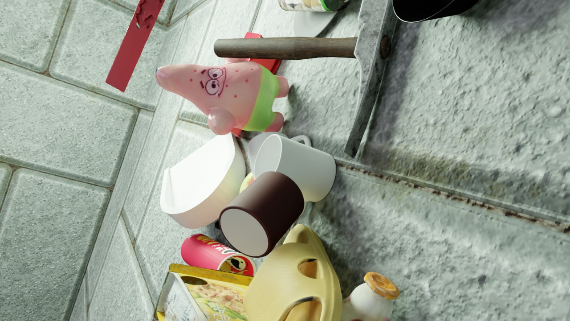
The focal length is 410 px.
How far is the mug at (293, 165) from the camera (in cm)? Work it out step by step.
Endpoints: (248, 144), (332, 184)
Real size ≈ 13.2 cm
Size in the image = sqrt((332 - 248)^2 + (184 - 144)^2) = 93 px
Depth = focal length * real size / size in the image = 410 * 13.2 / 93 = 58.2 cm
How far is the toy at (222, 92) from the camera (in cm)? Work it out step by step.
Endpoints: (160, 87), (286, 79)
Real size ≈ 21.9 cm
Size in the image = sqrt((286 - 160)^2 + (87 - 79)^2) = 126 px
Depth = focal length * real size / size in the image = 410 * 21.9 / 126 = 71.3 cm
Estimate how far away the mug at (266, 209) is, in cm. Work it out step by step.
Endpoints: (232, 246), (296, 184)
Real size ≈ 11.1 cm
Size in the image = sqrt((296 - 232)^2 + (246 - 184)^2) = 89 px
Depth = focal length * real size / size in the image = 410 * 11.1 / 89 = 51.1 cm
